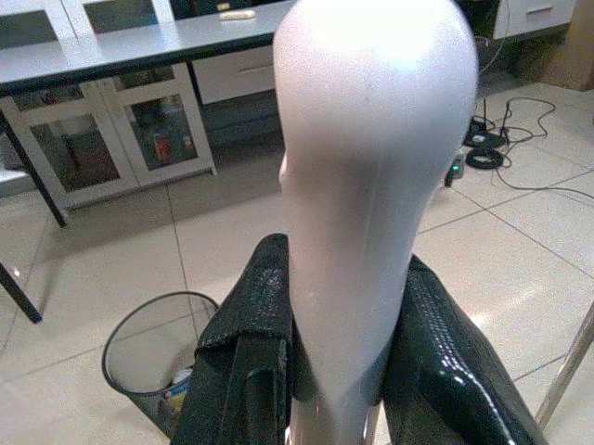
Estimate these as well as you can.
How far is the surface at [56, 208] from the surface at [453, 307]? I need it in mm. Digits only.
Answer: 1704
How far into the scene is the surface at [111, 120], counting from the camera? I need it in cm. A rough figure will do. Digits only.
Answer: 142
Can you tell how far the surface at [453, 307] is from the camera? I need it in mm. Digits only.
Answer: 67
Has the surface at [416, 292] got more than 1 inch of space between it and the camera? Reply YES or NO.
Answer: YES
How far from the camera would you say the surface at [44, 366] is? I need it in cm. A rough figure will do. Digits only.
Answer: 97
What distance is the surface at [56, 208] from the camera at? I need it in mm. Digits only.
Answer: 1463
